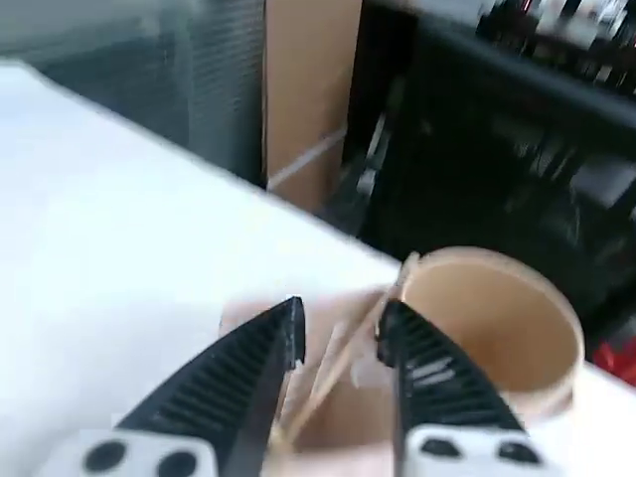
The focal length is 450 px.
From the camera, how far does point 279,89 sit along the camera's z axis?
107.5 centimetres

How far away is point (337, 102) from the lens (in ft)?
4.497

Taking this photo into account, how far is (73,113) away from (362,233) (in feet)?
1.574

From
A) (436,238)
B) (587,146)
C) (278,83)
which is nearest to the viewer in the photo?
(587,146)

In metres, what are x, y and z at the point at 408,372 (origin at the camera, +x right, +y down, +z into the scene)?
(0.018, 0.029, 0.098)

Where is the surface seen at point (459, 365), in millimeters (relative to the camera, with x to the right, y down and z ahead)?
(30, 28, 101)

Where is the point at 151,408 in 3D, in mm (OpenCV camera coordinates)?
(-34, 32, 86)

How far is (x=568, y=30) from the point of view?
3.331 feet

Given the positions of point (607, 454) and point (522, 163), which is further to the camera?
point (522, 163)

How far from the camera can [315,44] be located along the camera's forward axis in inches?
44.50

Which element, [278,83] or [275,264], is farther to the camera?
[278,83]

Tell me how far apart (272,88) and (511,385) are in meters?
0.962

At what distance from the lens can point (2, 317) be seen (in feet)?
1.067

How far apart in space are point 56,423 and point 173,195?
0.236 metres

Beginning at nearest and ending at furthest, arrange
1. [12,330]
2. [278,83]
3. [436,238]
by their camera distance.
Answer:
[12,330] < [436,238] < [278,83]

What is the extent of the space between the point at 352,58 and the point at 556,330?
127.6 centimetres

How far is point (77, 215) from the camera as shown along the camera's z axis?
16.09 inches

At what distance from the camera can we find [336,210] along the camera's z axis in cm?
164.3

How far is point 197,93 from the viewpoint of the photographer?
3.243 ft

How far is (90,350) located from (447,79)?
1.378 ft

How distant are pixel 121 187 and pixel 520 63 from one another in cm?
40.4

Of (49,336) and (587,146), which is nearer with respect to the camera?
(49,336)

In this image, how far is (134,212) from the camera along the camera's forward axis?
0.427 meters
